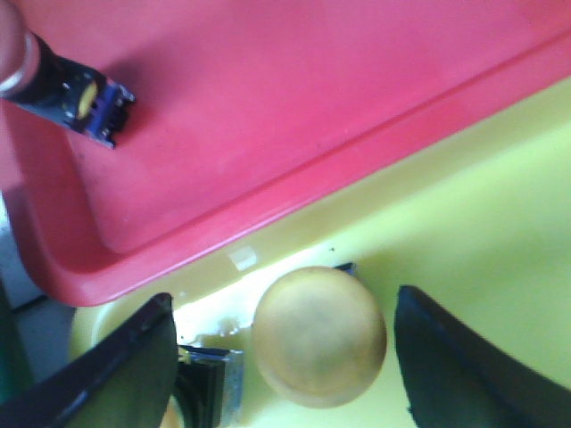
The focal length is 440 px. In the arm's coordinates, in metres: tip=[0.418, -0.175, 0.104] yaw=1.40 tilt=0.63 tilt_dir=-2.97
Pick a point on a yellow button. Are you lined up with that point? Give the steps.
Yellow button: pixel (318, 335)
Where the gripper would land if lowered vertically: (299, 323)
Gap right in the image ≈ 0.005 m
Gap up in the image ≈ -0.004 m
Image right, in the arm's axes = (cos(yaw), sin(yaw)) = (cos(1.40), sin(1.40)) = (0.170, 0.985)
Image up, in the arm's axes = (-sin(yaw), cos(yaw)) = (-0.985, 0.170)
Move = gap right · image right + gap up · image up = 0.005 · (0.170, 0.985) + (-0.004) · (-0.985, 0.170) = (0.005, 0.004) m
New position = tip + move = (0.418, -0.175) + (0.005, 0.004) = (0.423, -0.171) m
Distance to move = √(0.005² + 0.004²) = 0.006 m
Lined up (within 0.02 m)? 0.006 < 0.02, so yes
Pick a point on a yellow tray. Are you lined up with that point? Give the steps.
Yellow tray: pixel (482, 224)
Where the gripper would land if lowered vertically: (299, 323)
Gap right in the image ≈ 0.063 m
Gap up in the image ≈ 0.037 m
Image right, in the arm's axes = (cos(yaw), sin(yaw)) = (cos(1.40), sin(1.40)) = (0.170, 0.985)
Image up, in the arm's axes = (-sin(yaw), cos(yaw)) = (-0.985, 0.170)
Move = gap right · image right + gap up · image up = 0.063 · (0.170, 0.985) + 0.037 · (-0.985, 0.170) = (-0.026, 0.068) m
New position = tip + move = (0.418, -0.175) + (-0.026, 0.068) = (0.392, -0.107) m
Distance to move = √((-0.026)² + 0.068²) = 0.073 m
Lined up (within 0.02 m)? 0.073 ≥ 0.02, so no
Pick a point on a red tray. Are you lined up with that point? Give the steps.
Red tray: pixel (268, 117)
Where the gripper would land if lowered vertically: (299, 323)
Gap right in the image ≈ -0.028 m
Gap up in the image ≈ 0.094 m
Image right, in the arm's axes = (cos(yaw), sin(yaw)) = (cos(1.40), sin(1.40)) = (0.170, 0.985)
Image up, in the arm's axes = (-sin(yaw), cos(yaw)) = (-0.985, 0.170)
Move = gap right · image right + gap up · image up = -0.028 · (0.170, 0.985) + 0.094 · (-0.985, 0.170) = (-0.097, -0.012) m
New position = tip + move = (0.418, -0.175) + (-0.097, -0.012) = (0.321, -0.187) m
Distance to move = √((-0.097)² + (-0.012)²) = 0.098 m
Lined up (within 0.02 m)? 0.098 ≥ 0.02, so no
